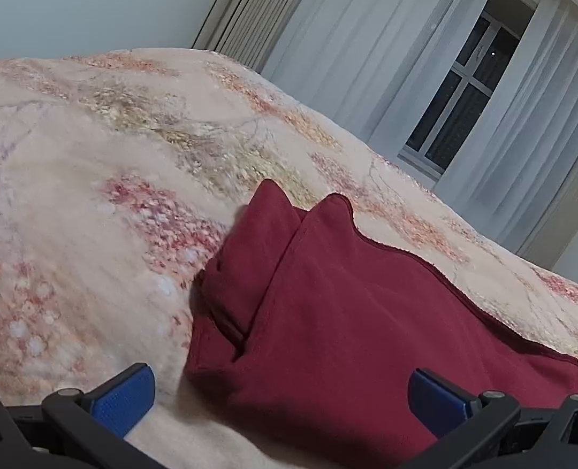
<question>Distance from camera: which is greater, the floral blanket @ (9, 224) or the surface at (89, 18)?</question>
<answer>The surface at (89, 18).</answer>
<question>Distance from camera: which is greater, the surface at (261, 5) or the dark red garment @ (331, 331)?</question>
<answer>The surface at (261, 5).</answer>
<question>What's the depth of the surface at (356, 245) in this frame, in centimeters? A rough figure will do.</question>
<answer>Its depth is about 35 centimeters.</answer>
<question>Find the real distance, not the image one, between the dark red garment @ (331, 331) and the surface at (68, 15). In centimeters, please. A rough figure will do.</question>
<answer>Looks like 173 centimeters.</answer>
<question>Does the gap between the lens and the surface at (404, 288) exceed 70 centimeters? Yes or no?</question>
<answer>no</answer>
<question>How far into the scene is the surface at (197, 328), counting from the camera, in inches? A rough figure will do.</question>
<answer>Estimated at 6 inches.</answer>
